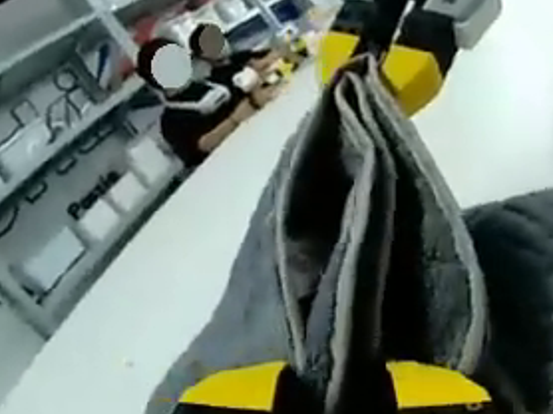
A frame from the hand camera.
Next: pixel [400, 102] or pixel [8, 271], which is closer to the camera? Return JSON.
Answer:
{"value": "pixel [400, 102]"}
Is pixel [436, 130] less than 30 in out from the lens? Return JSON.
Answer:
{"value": true}
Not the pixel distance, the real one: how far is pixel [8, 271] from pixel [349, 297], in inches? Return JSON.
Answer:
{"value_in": 104.2}
